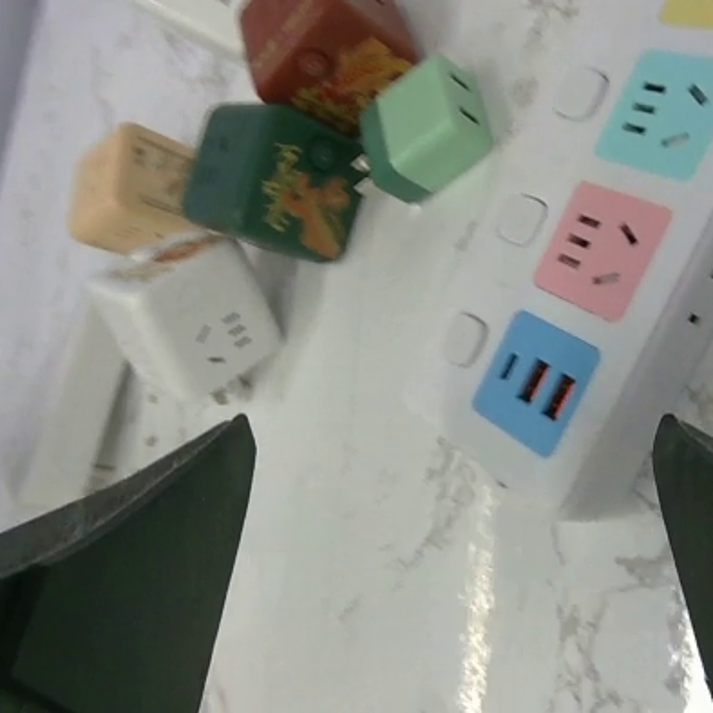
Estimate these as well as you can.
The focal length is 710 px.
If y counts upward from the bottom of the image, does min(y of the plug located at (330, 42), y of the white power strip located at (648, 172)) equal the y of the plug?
no
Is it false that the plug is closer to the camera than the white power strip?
yes
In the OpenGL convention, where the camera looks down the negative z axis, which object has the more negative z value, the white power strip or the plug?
the plug
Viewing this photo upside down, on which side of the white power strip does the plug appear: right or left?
right
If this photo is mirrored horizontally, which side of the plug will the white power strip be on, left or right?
left
